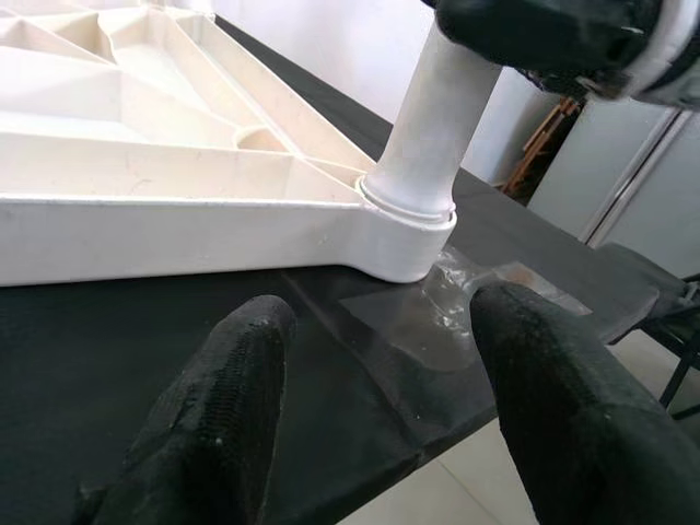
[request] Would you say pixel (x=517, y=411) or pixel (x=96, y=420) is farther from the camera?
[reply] Pixel (x=96, y=420)
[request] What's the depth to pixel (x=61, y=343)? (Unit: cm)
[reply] About 15.0 centimeters
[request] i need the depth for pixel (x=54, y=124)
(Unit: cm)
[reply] About 25.8 centimeters
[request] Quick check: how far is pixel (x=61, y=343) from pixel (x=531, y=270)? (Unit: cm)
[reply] About 28.8 centimeters
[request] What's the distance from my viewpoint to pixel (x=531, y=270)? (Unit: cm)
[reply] About 32.5 centimeters
